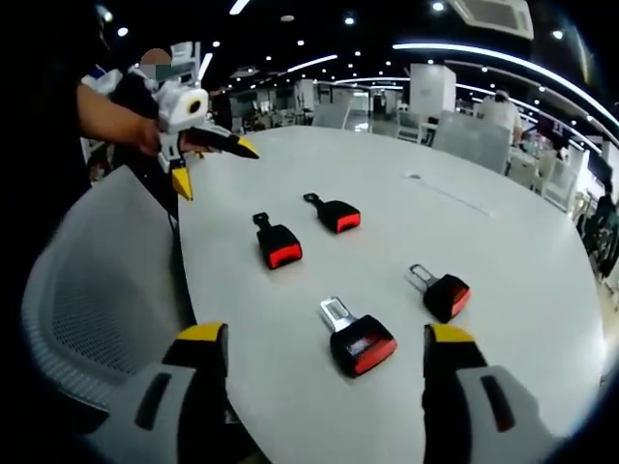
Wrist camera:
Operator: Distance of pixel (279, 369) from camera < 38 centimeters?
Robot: Yes
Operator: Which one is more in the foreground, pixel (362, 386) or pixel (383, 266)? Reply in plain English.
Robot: Out of pixel (362, 386) and pixel (383, 266), closest to the camera is pixel (362, 386).
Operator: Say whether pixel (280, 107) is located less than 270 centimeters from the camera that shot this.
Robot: No
